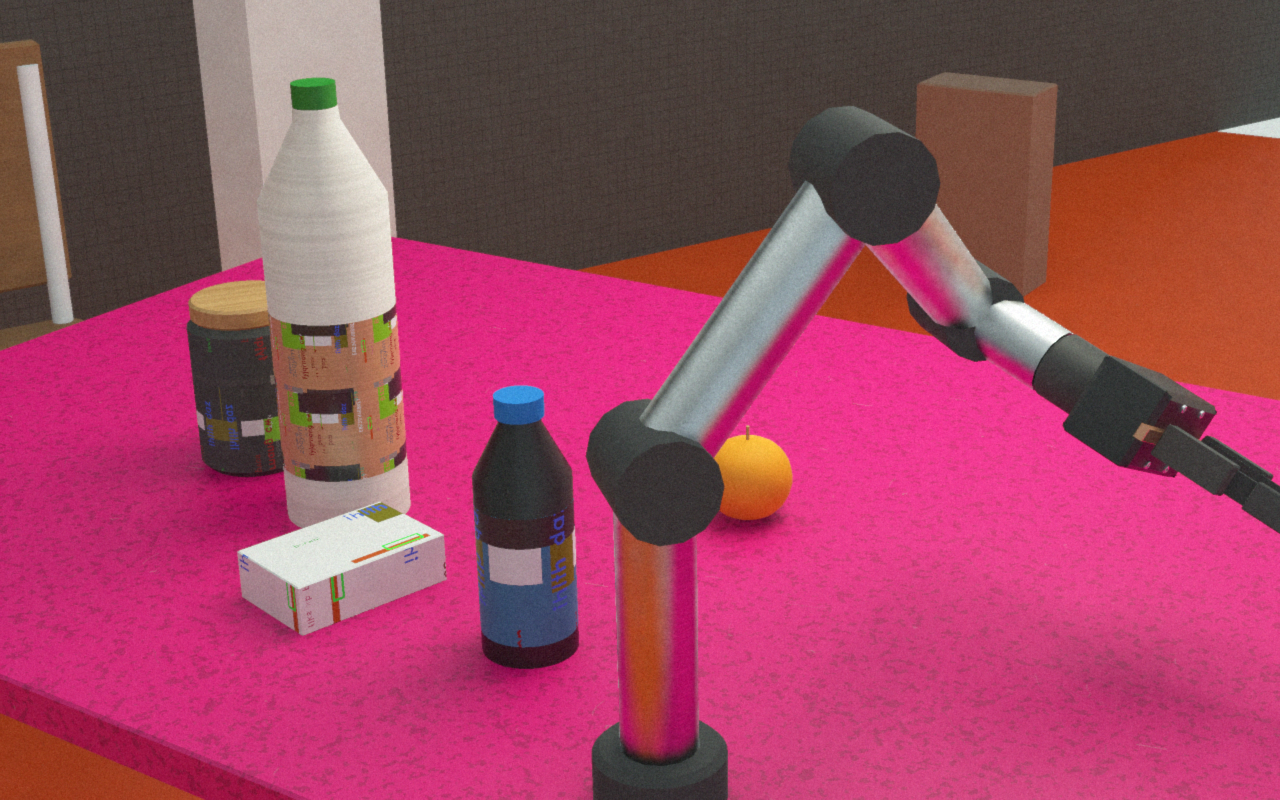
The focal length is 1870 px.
1. Camera-to-box located at (341, 567) range? I need it in centimetres. A rough figure will do.
approx. 119 centimetres
2. For this image, determine the depth of the bottle located at (332, 317). I need it in centimetres. A rough figure will do.
approx. 126 centimetres
3. From where this photo was taken, how far away is the jar located at (234, 379)? I need it in centimetres. A rough figure will do.
approx. 138 centimetres
4. Depth to the point at (336, 427), please. I need it in centimetres. A rough figure will do.
approx. 128 centimetres
